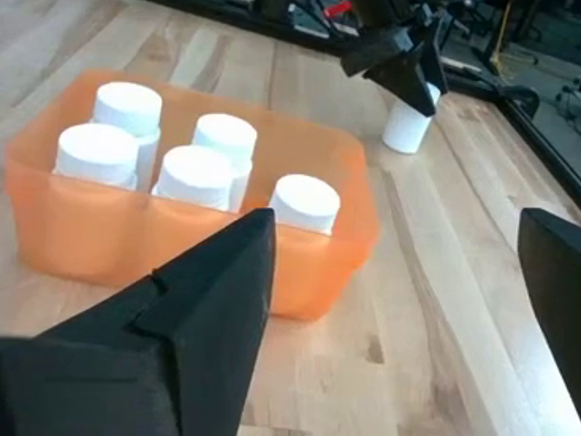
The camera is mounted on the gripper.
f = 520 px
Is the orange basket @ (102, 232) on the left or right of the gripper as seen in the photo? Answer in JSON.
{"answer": "left"}
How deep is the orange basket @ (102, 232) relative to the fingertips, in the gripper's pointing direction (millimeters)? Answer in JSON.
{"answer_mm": 118}
